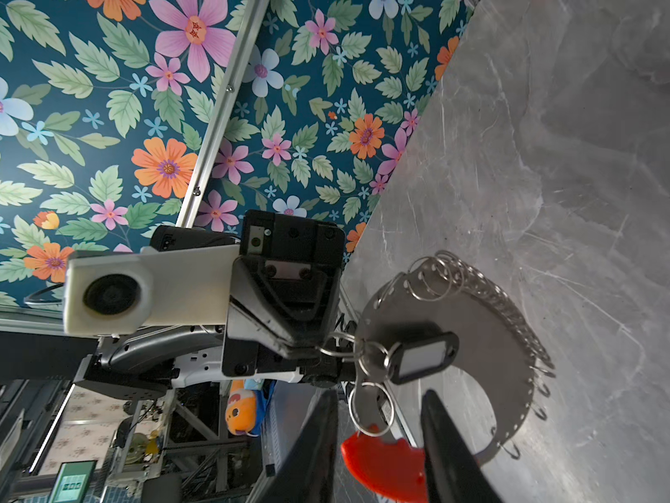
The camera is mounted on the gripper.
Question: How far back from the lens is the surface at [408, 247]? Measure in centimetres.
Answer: 57.7cm

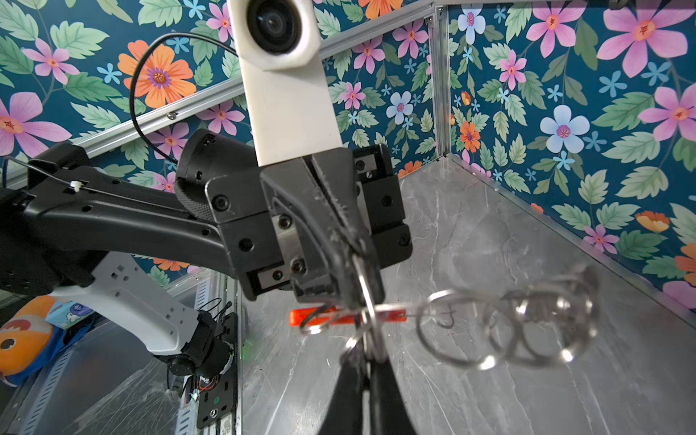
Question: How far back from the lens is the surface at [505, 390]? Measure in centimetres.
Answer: 36.9cm

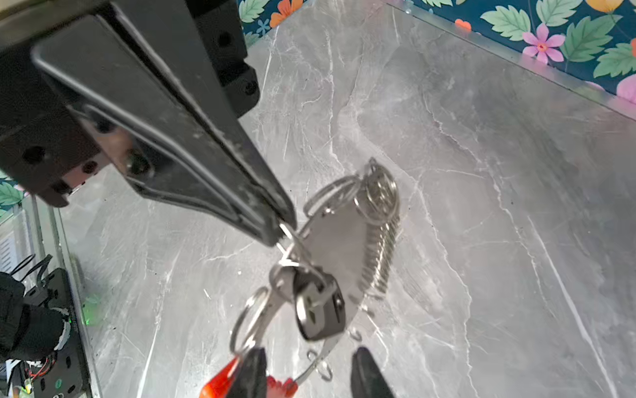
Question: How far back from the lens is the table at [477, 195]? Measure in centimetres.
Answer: 41.7cm

